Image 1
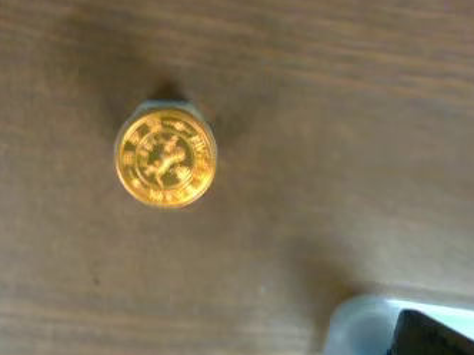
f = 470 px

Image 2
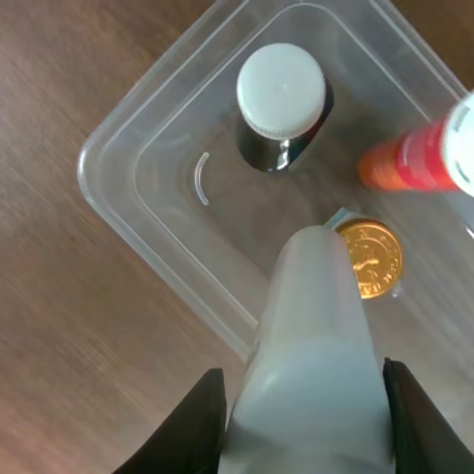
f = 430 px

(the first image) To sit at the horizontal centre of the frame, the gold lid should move right.
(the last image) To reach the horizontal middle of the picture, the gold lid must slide left.
